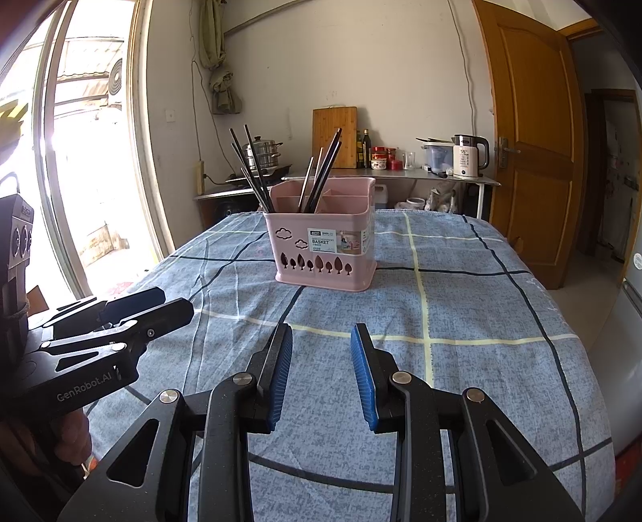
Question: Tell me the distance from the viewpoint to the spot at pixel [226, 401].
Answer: 6.2 cm

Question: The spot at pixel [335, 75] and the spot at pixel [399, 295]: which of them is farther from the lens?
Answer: the spot at pixel [335, 75]

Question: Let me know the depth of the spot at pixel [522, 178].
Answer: 104.1 cm

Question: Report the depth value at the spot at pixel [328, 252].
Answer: 33.4 cm

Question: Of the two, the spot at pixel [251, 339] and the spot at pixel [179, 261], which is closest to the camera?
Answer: the spot at pixel [251, 339]

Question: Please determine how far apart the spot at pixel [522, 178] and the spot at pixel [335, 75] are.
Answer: 139.1 cm

